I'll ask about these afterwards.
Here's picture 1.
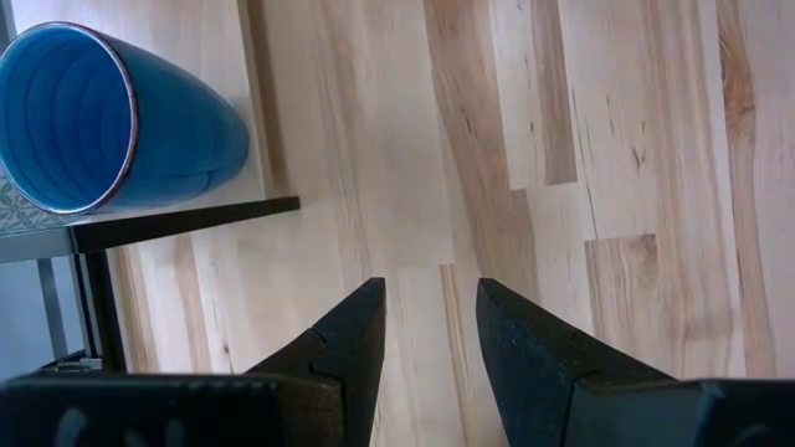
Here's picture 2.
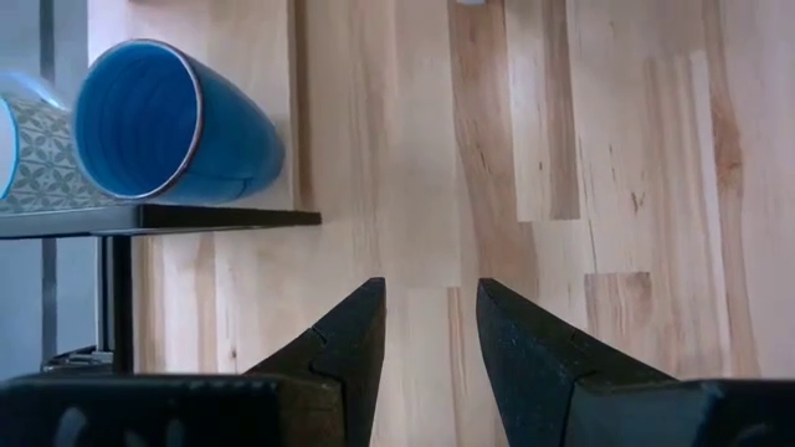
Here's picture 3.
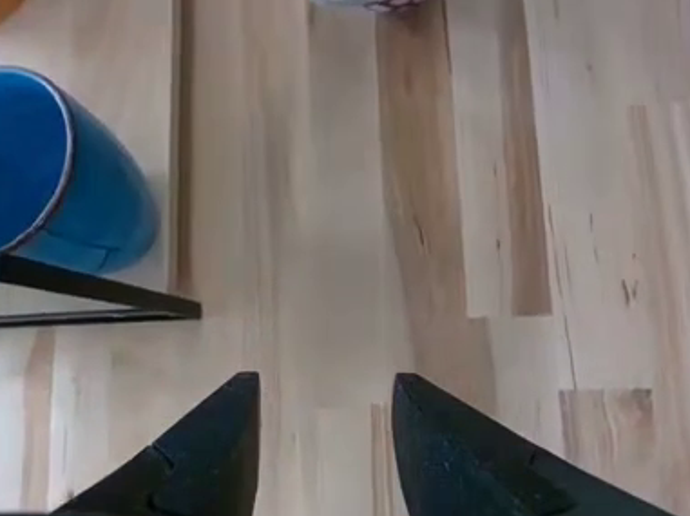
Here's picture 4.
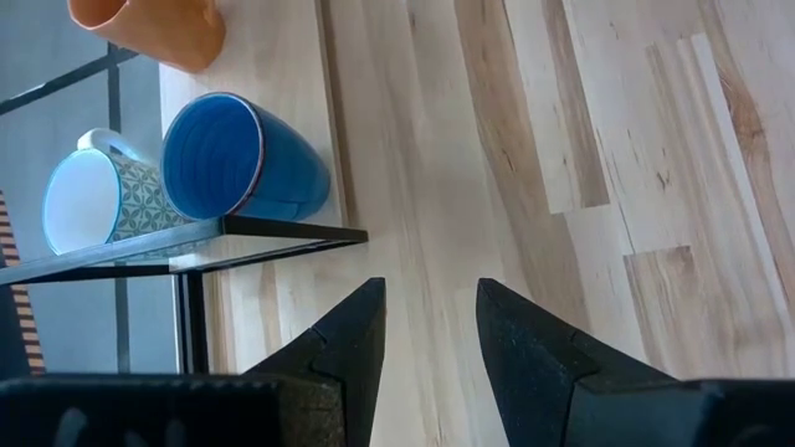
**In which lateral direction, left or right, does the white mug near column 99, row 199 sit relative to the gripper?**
Left

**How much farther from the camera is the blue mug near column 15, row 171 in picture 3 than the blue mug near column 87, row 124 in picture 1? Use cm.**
7.5 cm

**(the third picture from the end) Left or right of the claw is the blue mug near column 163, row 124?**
Left

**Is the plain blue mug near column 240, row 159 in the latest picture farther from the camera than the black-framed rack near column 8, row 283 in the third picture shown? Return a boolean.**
True

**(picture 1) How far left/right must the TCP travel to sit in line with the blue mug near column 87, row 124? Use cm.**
18.7 cm left

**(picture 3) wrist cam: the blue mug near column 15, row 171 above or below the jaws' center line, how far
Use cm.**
1.5 cm up

